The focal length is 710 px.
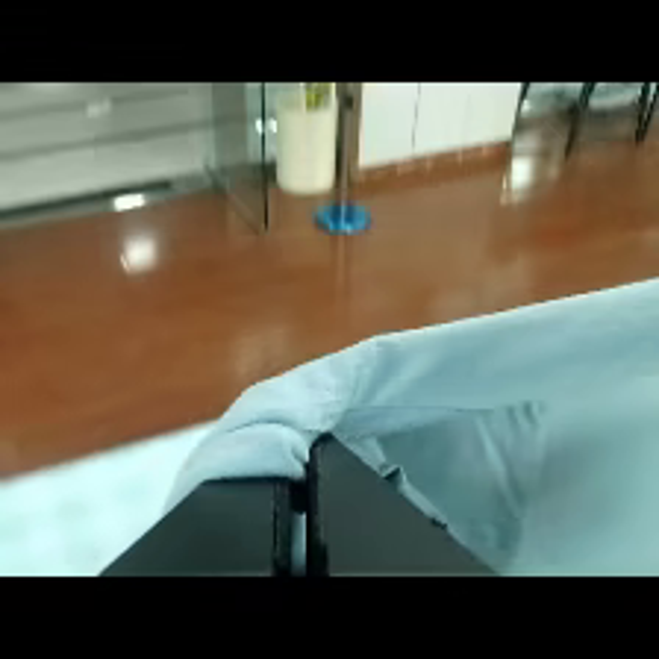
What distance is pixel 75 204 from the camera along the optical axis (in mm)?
2202

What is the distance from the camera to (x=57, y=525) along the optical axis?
0.865 meters

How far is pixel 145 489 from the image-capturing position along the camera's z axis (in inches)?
35.85

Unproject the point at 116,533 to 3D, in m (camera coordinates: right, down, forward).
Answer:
(-0.231, 0.234, 0.857)

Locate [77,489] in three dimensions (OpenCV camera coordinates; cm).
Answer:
(-29.4, 19.2, 90.9)

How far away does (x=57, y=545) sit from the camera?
2.765 feet

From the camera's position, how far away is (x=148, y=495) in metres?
0.904

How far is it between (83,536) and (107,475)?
0.319ft

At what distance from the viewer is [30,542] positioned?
2.772 feet

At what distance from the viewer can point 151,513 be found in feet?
2.897

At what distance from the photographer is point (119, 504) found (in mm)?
892

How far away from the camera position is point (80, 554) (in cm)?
83.4

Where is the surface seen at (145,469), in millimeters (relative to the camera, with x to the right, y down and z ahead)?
(-214, 170, 939)
